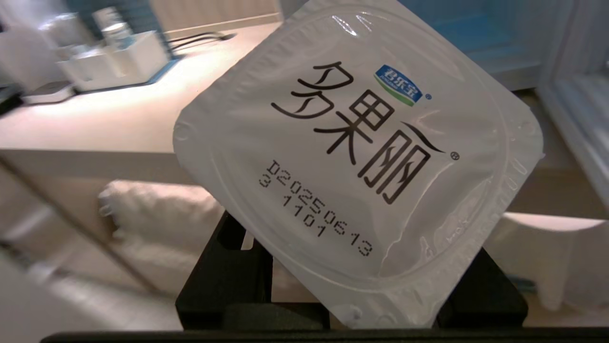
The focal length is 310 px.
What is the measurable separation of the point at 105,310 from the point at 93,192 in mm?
710

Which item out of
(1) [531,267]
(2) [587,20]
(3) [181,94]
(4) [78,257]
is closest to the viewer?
(2) [587,20]

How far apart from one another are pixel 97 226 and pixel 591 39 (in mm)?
1384

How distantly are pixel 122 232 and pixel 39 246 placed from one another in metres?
0.612

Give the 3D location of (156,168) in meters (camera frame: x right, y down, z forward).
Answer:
(-0.308, -0.009, 0.635)

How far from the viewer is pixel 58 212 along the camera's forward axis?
1012mm

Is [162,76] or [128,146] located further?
[162,76]

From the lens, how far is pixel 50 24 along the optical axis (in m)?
0.903

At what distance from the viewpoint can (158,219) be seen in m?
1.058

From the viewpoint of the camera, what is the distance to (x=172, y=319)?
1317mm

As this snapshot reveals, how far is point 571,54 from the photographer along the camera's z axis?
0.360m

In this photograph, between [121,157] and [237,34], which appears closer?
[121,157]

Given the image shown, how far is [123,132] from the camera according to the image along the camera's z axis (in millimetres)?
689

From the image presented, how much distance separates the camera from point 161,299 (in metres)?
1.419

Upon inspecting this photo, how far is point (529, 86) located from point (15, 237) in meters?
1.984

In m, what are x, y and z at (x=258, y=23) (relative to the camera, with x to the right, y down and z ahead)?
(-0.167, -0.521, 1.077)

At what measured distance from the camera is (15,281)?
5.781 ft
